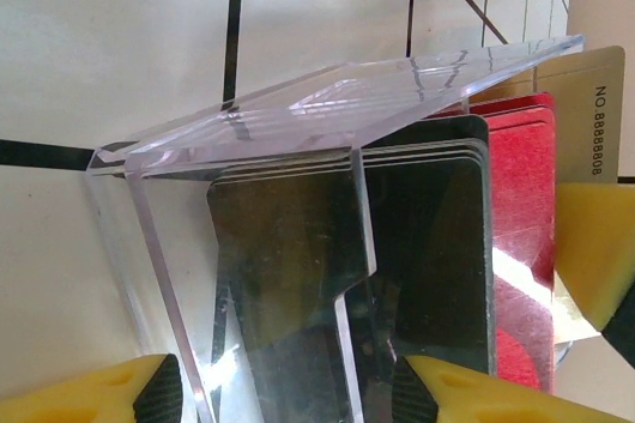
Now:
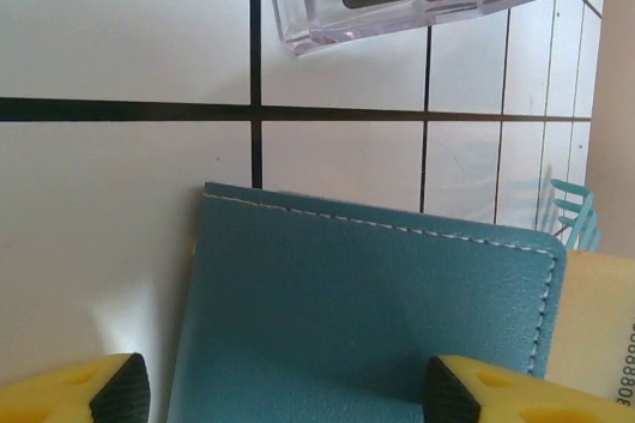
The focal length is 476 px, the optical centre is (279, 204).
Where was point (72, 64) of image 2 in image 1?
out of view
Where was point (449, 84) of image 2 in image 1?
hidden
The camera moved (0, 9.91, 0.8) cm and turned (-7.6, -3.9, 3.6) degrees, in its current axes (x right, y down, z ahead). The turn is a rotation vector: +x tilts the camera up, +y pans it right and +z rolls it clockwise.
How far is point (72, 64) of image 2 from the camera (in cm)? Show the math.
In image 1: out of view, so can't triangulate
Depth by eye ≈ 8.6 cm
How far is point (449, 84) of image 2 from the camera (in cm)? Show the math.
In image 1: hidden, so can't triangulate
Depth by eye ≈ 21.1 cm
